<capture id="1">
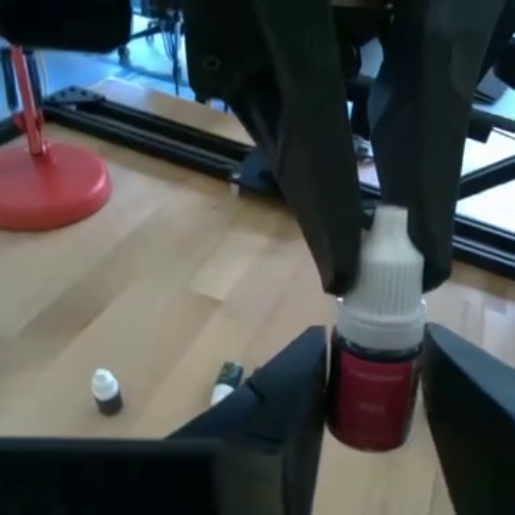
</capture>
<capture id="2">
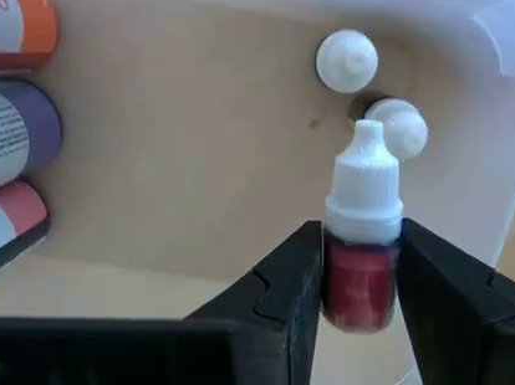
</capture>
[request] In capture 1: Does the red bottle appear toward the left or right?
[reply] right
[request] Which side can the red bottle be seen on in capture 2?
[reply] right
